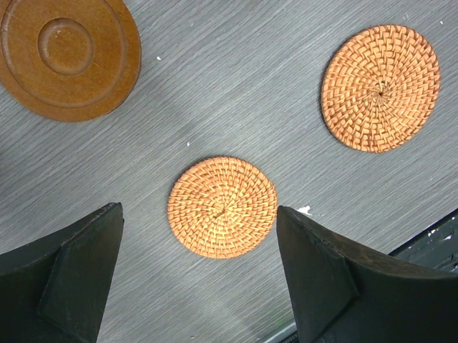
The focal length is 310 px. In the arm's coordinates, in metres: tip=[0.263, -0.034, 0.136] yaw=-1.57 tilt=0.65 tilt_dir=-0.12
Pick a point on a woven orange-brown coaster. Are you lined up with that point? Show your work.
Woven orange-brown coaster: at (381, 78)
Where the gripper would land, going straight down: (187, 161)
Offset right in the picture ≈ 0.167 m
Offset up in the picture ≈ 0.071 m
Picture right, in the arm's axes = (cos(yaw), sin(yaw)) = (cos(-1.57), sin(-1.57)) = (0.001, -1.000)
Picture up, in the arm's axes = (-sin(yaw), cos(yaw)) = (1.000, 0.001)
Move = offset right × picture right + offset up × picture up = 0.167 × (0.001, -1.000) + 0.071 × (1.000, 0.001) = (0.071, -0.167) m
Goal = tip + move = (0.263, -0.034) + (0.071, -0.167) = (0.334, -0.201) m
Length of the move = √(0.071² + (-0.167)²) = 0.181 m
Lined up (within 0.02 m)? 0.181 ≥ 0.02, so no
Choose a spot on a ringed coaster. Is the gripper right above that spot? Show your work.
Ringed coaster: at (64, 43)
Where the gripper would land, going straight down: (187, 161)
Offset right in the picture ≈ -0.092 m
Offset up in the picture ≈ 0.095 m
Picture right, in the arm's axes = (cos(yaw), sin(yaw)) = (cos(-1.57), sin(-1.57)) = (0.001, -1.000)
Picture up, in the arm's axes = (-sin(yaw), cos(yaw)) = (1.000, 0.001)
Move = offset right × picture right + offset up × picture up = -0.092 × (0.001, -1.000) + 0.095 × (1.000, 0.001) = (0.095, 0.092) m
Goal = tip + move = (0.263, -0.034) + (0.095, 0.092) = (0.358, 0.058) m
Length of the move = √(0.095² + 0.092²) = 0.132 m
Lined up (within 0.02 m)? 0.132 ≥ 0.02, so no
